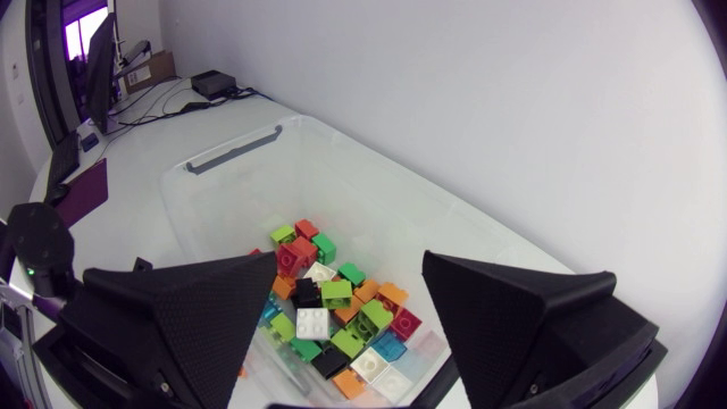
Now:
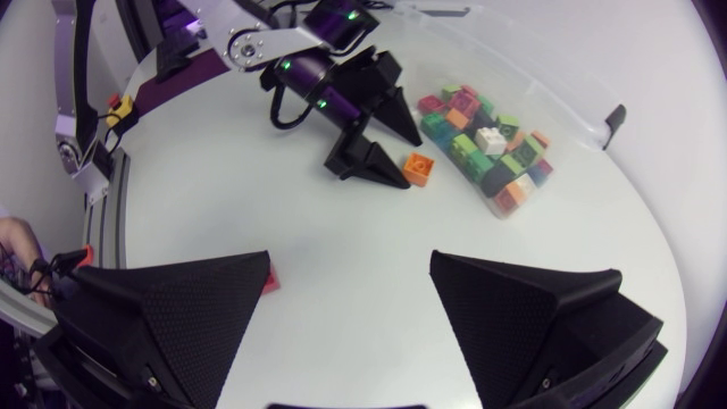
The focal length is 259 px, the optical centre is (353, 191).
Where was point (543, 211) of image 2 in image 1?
[406, 374]
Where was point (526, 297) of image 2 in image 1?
on the gripper
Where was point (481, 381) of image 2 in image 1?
on the gripper
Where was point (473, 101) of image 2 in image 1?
hidden
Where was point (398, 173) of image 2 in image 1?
hidden
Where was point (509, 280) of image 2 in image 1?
on the gripper
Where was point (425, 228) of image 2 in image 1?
out of view
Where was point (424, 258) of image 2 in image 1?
out of view
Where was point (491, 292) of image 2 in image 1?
on the gripper
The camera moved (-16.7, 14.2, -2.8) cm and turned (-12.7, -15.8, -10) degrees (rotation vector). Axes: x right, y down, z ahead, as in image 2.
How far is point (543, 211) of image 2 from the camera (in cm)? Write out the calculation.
Same point in image 1: (406, 374)
Lens distortion: too large to triangulate
Estimated depth: about 28.8 cm
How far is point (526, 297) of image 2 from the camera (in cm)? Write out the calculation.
Same point in image 1: it moves with the camera, so can't triangulate
Estimated depth: about 5.2 cm
